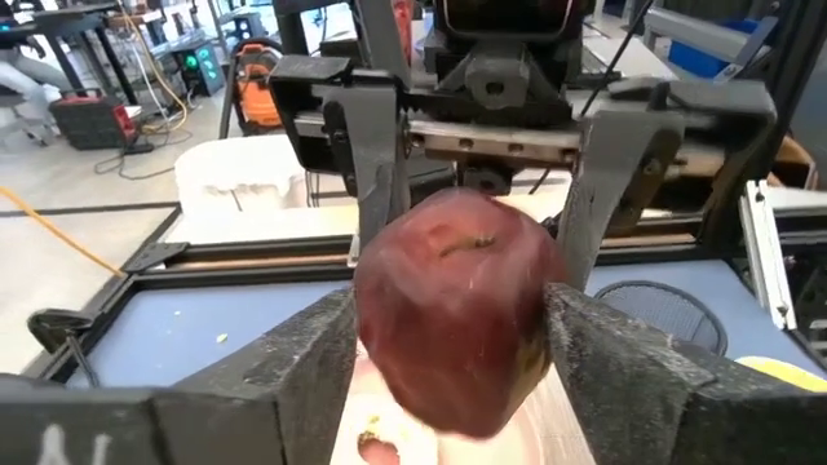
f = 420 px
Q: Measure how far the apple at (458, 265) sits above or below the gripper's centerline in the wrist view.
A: up 1.2 centimeters
